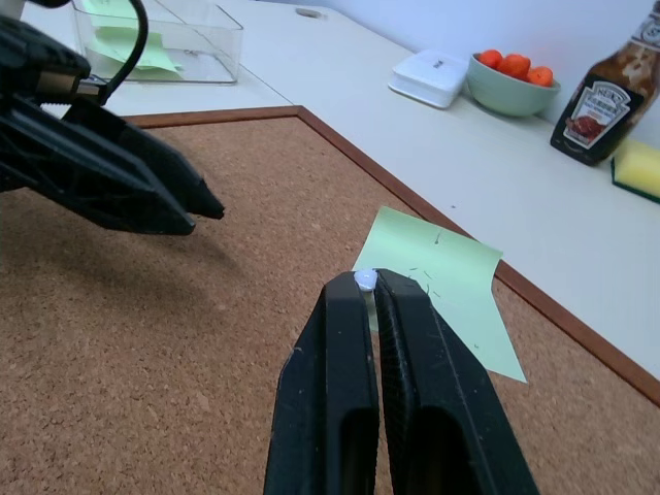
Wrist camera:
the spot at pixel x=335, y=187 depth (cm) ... 29.2
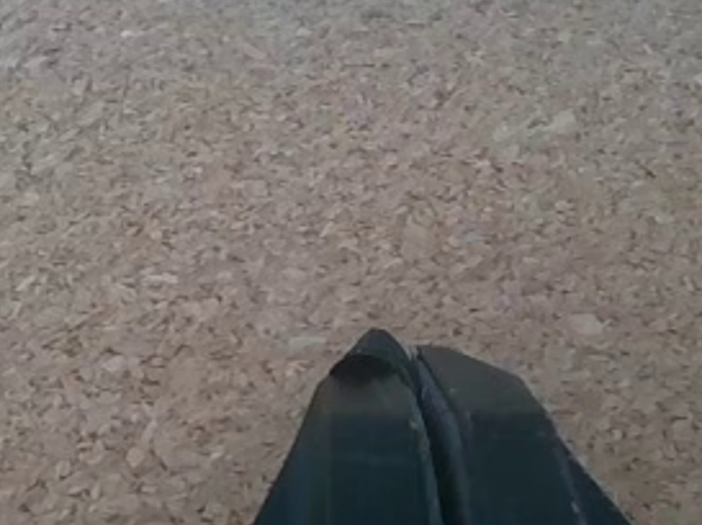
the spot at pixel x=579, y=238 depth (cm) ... 12.4
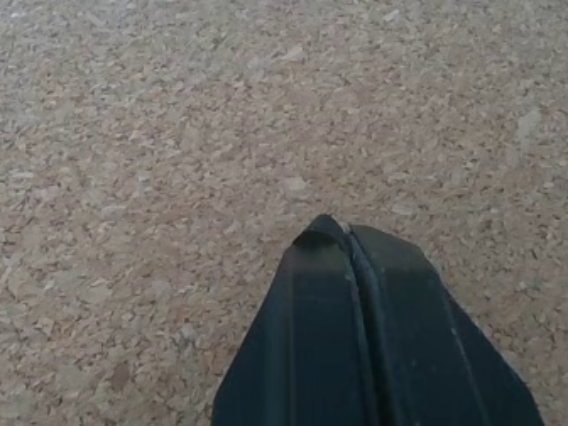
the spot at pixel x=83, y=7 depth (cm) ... 15.1
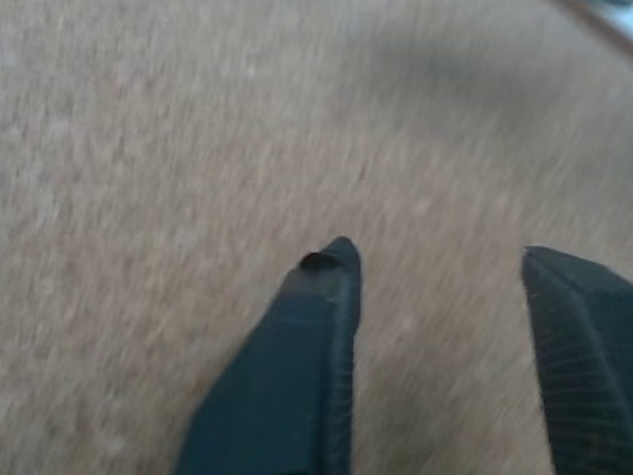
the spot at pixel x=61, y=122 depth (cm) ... 15.6
